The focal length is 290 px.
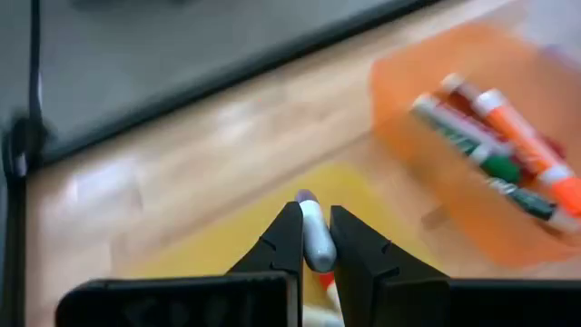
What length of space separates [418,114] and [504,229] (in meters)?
0.123

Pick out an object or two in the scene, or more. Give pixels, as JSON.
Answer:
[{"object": "purple cap", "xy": [306, 195]}]

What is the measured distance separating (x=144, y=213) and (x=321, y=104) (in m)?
0.204

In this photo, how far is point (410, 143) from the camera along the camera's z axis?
23.8 cm

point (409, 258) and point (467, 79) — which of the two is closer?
point (409, 258)

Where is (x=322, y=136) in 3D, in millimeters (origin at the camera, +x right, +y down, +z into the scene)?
(29, -29, 291)

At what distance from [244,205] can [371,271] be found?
20.1 centimetres

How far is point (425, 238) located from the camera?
226 mm

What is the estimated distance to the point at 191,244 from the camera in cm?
23.9

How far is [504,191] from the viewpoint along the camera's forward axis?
0.726 feet

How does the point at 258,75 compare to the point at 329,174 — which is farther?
the point at 258,75

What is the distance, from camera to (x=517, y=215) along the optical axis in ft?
0.555

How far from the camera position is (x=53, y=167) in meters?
0.301

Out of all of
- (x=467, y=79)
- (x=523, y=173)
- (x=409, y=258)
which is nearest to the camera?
(x=409, y=258)

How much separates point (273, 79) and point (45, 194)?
10.29 inches

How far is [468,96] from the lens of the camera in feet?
0.893

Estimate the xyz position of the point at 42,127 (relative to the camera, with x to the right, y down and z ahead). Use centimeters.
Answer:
(-27.6, -4.3, 32.0)

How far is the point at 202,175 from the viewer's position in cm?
27.9
